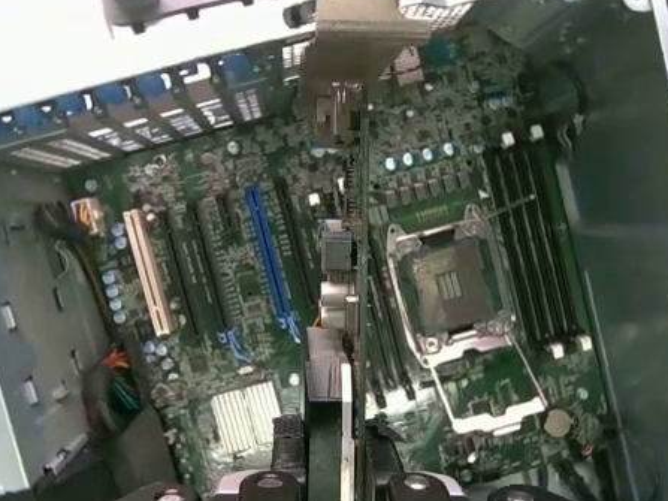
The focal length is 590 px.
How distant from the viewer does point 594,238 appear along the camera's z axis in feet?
1.29

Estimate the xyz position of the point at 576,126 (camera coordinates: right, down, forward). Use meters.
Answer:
(0.151, -0.078, 0.375)

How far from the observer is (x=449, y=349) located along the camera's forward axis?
40.8 centimetres

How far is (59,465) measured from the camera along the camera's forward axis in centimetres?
28.0

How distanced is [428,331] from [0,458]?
0.27m

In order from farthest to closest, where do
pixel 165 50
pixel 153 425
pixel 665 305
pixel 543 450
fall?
pixel 543 450 → pixel 153 425 → pixel 665 305 → pixel 165 50

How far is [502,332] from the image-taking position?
41.3 centimetres

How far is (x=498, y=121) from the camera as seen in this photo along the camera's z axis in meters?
0.41

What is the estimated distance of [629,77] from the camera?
0.30 m

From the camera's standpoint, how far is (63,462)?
28.5cm

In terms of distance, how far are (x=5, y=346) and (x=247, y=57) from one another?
0.585ft

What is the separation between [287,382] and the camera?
407mm

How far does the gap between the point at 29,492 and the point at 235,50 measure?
8.54 inches

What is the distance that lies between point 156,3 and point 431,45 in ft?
0.63

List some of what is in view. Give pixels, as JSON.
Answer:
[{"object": "silver end bracket", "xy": [366, 14]}]

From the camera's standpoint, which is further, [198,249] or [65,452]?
[198,249]

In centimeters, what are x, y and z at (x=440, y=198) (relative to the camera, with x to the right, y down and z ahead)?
(7.3, -3.6, 41.0)
